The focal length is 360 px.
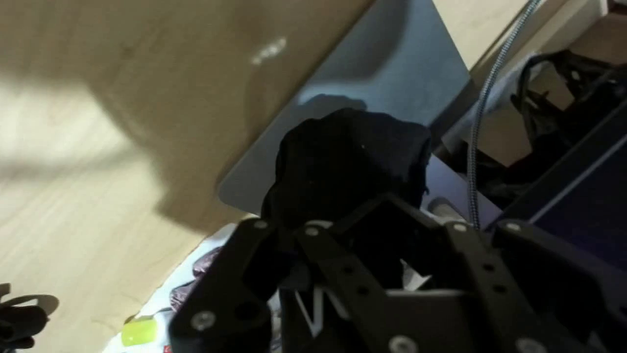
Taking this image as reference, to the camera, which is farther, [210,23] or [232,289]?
[210,23]

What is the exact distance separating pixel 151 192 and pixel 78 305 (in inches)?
5.23

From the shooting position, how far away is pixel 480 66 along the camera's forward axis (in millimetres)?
364

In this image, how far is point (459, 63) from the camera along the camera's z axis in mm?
344

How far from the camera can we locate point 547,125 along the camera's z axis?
0.959 feet

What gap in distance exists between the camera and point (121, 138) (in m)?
0.25

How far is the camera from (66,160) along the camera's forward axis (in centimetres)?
24.1

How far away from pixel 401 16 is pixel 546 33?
0.19 meters

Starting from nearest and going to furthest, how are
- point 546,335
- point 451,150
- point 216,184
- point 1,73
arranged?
point 546,335
point 1,73
point 216,184
point 451,150

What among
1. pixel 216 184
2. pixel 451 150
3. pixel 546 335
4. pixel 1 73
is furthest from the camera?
pixel 451 150

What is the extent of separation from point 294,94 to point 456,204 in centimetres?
18.0

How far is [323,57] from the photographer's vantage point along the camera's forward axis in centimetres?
28.6

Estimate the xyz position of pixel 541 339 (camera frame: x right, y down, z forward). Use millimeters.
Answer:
(45, 32, 71)

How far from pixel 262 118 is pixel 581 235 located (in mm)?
233

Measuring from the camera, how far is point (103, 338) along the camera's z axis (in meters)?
0.36

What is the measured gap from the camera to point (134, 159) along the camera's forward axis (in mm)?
263

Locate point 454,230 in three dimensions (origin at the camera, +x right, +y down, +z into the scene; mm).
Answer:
(50, 19, 129)

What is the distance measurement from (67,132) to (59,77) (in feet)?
0.12

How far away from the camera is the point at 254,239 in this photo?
4.55 inches

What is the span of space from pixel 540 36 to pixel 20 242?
19.54 inches

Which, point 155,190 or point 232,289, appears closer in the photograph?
point 232,289

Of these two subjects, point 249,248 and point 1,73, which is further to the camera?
point 1,73

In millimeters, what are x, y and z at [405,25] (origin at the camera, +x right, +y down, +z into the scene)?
(74, -124, 295)
